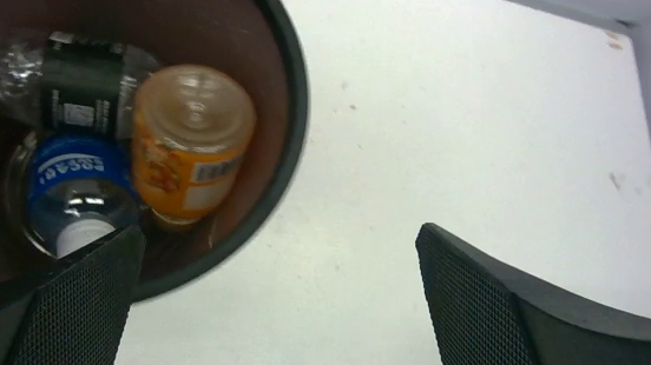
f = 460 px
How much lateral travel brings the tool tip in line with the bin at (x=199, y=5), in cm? Left 4.7 cm.
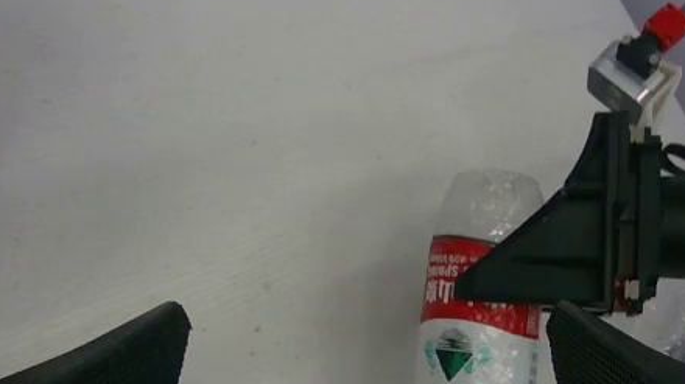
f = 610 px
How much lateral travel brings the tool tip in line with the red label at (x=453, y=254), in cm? Right 4.3 cm.
